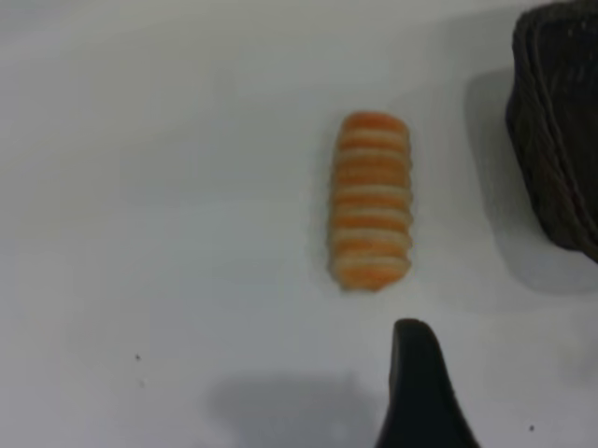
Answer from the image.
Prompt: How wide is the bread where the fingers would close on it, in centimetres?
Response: For the bread, the width is 6.4 cm.

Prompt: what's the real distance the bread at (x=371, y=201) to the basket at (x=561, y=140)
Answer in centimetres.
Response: Between the bread and the basket, the distance is 14.0 cm.

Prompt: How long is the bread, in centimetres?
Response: In the real world, the longest dimension of the bread is about 14.7 cm.

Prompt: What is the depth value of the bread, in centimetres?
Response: The depth of the bread is 44.2 cm.

